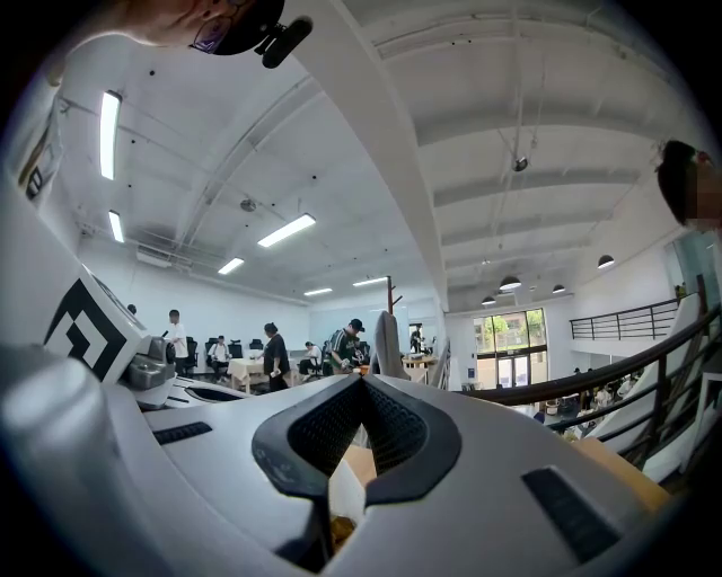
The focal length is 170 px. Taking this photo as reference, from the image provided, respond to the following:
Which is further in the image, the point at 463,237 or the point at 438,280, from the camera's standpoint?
the point at 463,237

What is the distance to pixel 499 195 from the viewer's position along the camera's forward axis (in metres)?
2.404

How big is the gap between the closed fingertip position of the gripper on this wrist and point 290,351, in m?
5.951

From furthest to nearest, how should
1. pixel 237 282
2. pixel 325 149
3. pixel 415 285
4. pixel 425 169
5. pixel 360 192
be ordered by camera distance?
pixel 415 285 → pixel 237 282 → pixel 360 192 → pixel 425 169 → pixel 325 149

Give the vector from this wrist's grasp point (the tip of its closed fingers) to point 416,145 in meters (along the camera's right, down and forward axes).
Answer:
(0.649, -1.766, 1.510)

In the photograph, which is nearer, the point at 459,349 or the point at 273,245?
the point at 273,245

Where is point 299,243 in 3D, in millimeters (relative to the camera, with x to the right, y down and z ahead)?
(-1563, -1149, 4011)

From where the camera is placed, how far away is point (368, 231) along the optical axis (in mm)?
3679

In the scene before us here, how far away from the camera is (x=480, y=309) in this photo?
562.3 cm

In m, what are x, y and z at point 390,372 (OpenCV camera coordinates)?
(0.159, 0.462, 0.897)

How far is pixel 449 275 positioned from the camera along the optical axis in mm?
5345

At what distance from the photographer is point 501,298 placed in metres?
5.323

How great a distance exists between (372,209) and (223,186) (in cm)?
247.5

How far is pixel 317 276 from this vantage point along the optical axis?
5859 mm

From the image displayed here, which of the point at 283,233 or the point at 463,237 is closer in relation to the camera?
the point at 283,233

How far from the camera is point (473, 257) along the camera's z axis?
4.469 m

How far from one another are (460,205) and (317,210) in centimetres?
271.6

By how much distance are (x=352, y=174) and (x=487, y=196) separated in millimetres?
2419

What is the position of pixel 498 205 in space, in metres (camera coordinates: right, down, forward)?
(2.687, -1.682, 2.657)

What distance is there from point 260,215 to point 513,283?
5449mm

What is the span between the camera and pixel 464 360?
5.545 m

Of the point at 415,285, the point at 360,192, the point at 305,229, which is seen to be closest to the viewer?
the point at 360,192

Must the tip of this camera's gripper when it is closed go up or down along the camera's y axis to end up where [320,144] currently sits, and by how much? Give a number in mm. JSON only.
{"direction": "up", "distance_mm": 1883}

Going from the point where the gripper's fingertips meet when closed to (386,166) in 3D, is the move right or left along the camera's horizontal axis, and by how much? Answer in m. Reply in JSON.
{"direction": "right", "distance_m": 0.127}

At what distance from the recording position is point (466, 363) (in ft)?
18.043

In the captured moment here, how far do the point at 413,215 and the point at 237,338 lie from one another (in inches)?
214.90

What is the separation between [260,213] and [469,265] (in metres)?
5.483
